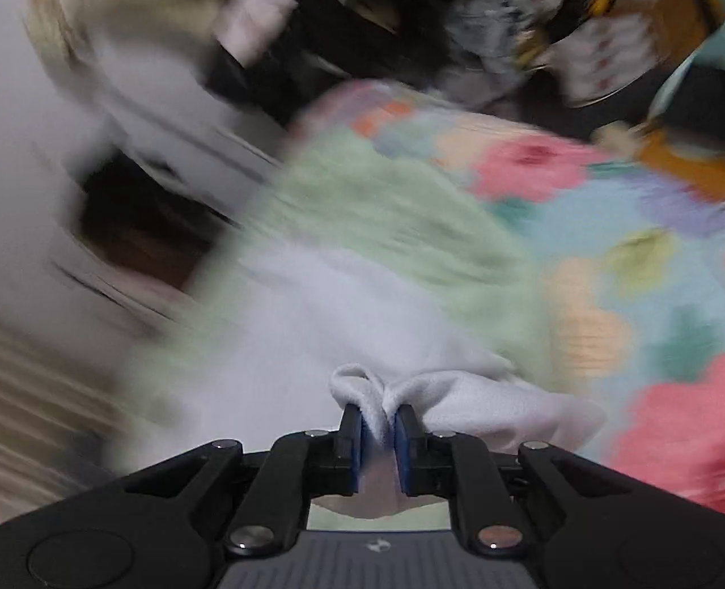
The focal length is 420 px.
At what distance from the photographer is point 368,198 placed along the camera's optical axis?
23.73 inches

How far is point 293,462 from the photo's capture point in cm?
7.9

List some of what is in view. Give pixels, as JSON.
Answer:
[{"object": "white sleeve", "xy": [464, 399]}]

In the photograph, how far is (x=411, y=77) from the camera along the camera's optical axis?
1339 mm

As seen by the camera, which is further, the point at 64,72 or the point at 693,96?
the point at 64,72

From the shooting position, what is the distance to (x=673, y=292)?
0.239 metres

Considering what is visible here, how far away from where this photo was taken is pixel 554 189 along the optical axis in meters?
0.383

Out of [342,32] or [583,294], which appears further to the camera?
[342,32]

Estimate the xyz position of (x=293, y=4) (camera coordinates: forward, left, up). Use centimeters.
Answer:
(107.9, 22.1, 91.3)

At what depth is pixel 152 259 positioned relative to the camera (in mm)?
1387

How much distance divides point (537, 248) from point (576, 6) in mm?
1472

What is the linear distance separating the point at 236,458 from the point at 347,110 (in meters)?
1.098

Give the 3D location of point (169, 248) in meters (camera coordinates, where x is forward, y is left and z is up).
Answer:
(1.390, 0.690, 0.168)

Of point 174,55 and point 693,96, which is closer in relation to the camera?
point 693,96

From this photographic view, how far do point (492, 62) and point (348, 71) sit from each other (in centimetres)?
49.3

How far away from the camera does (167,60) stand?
1.330 meters

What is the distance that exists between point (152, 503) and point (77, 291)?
2.035 m

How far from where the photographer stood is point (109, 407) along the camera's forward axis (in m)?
1.689
